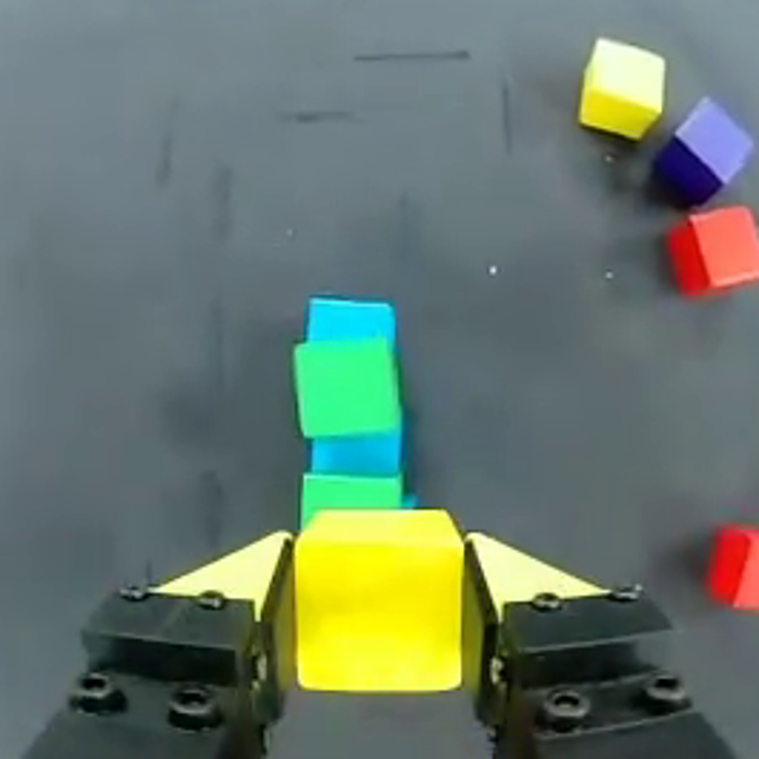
Operator: Which way would a fan aimed from the green cube near (345, 379) at the yellow cube near (625, 78) push the air, right or left as seen by the camera?
Robot: right
Operator: Counting objects from the left edge of the photo, would the green cube near (345, 379) be counted before the yellow cube near (625, 78)?
Robot: yes
